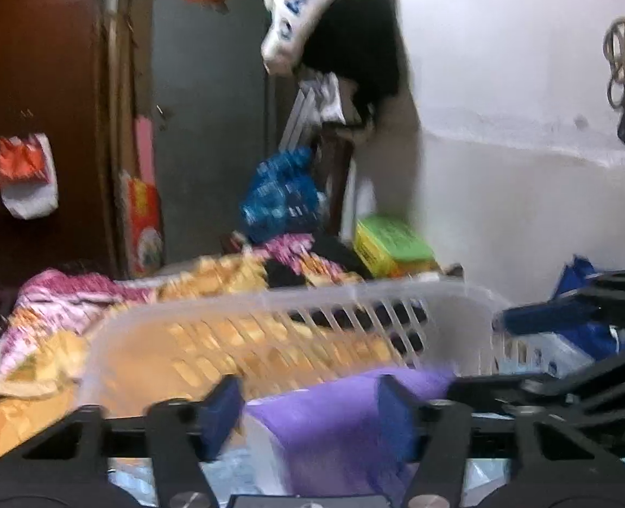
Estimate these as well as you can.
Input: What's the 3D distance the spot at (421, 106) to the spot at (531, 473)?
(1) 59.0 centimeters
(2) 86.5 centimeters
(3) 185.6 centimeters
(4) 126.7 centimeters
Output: 4
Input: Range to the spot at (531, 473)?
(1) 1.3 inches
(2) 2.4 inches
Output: 2
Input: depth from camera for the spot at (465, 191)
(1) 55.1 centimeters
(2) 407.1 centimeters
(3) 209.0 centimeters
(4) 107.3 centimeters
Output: 4
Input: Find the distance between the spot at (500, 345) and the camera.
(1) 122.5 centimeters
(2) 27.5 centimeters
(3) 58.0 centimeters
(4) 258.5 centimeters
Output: 2
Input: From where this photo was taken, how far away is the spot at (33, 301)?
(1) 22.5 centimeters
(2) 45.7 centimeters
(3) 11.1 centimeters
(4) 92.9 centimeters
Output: 4
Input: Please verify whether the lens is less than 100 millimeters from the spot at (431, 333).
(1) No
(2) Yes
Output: 1
